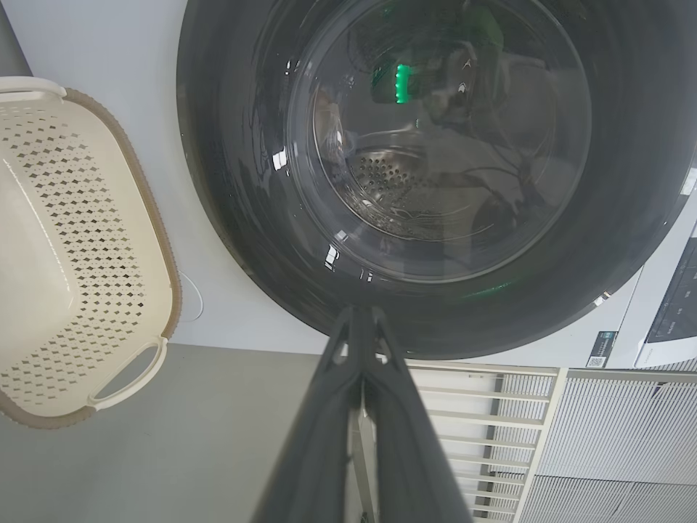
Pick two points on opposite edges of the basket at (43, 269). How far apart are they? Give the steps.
Physical size ≈ 30.0 cm
Endpoints: (43, 80), (43, 427)
Size in pixels = 427 − 80 = 347 px
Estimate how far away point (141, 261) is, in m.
0.435
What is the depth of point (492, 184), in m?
0.360
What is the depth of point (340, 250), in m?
0.405
